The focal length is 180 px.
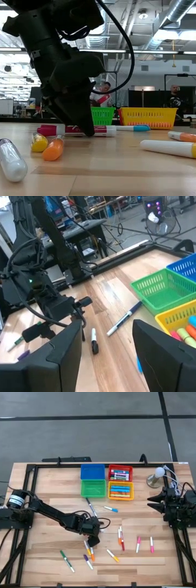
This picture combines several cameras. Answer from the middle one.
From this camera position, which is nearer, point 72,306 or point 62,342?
point 62,342

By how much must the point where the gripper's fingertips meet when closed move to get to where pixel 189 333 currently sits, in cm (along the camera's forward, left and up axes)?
(22.5, -16.5, -5.4)

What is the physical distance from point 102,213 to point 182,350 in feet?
16.30

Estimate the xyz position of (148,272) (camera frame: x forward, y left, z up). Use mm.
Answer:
(633, -179, 76)

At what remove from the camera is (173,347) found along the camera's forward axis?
7.0 centimetres

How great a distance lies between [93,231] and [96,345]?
98.5 centimetres

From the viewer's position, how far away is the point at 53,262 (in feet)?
3.85

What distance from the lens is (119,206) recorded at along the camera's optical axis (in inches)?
179.55

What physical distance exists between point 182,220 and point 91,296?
12.495 ft

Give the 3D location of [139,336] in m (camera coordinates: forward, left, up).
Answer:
(0.095, -0.022, -0.023)

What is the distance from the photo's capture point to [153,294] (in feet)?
1.66

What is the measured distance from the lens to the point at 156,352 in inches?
3.01

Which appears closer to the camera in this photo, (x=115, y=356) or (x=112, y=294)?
(x=115, y=356)

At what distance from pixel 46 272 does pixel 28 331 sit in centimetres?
14.4

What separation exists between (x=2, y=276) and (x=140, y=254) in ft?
2.00

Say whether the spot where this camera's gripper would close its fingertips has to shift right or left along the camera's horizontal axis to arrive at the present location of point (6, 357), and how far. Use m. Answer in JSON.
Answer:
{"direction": "left", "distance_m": 0.275}

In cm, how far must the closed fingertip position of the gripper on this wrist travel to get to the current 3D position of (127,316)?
36.0

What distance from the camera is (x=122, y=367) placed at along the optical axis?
344 mm

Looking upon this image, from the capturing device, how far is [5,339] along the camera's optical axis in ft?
1.96

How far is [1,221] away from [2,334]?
4291mm

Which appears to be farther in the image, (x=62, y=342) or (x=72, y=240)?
(x=72, y=240)

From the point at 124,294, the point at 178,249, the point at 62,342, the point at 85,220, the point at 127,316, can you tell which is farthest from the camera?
the point at 85,220

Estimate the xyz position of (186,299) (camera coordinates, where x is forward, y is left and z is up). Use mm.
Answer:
(364, -180, -12)

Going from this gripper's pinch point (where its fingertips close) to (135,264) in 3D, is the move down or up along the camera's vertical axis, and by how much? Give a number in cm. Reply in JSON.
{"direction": "up", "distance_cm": 14.1}

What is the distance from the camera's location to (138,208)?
4.50 metres

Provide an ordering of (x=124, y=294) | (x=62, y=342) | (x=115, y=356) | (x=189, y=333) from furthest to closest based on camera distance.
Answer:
(x=124, y=294) → (x=115, y=356) → (x=189, y=333) → (x=62, y=342)

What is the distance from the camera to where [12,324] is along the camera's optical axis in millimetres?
679
